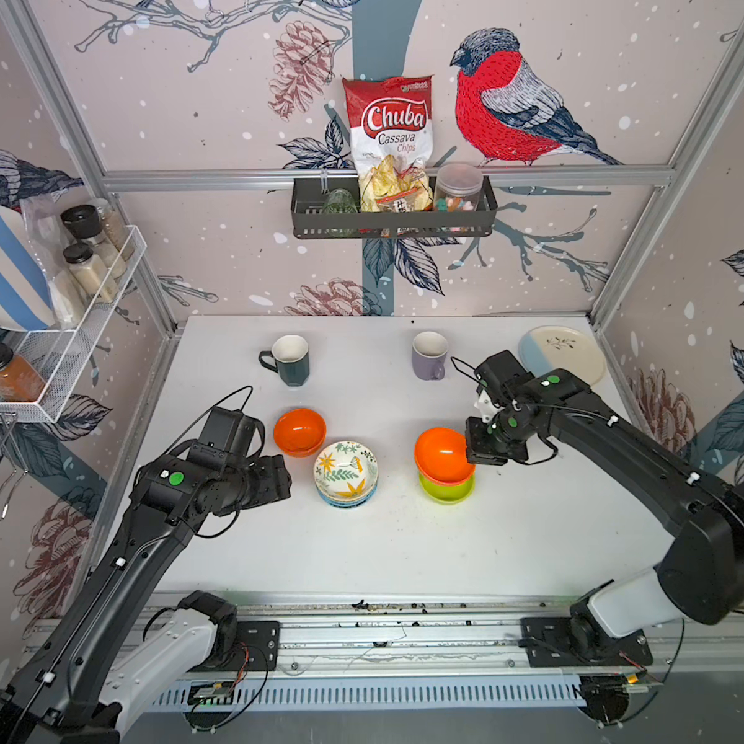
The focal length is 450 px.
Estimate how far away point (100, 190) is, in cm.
94.0
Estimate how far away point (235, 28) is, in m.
0.778
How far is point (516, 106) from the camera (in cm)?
87.6
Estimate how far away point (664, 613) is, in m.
0.521
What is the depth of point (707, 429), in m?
0.896
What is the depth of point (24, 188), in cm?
77.5
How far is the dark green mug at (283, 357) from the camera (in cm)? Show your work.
Actual span ≈ 10.6 cm
Edges: (283, 334), (283, 380)
Span in the image = 380 − 334 = 46 px
Depth = focal length × actual span ÷ span in the image = 450 × 10.6 ÷ 46 = 103.7 cm
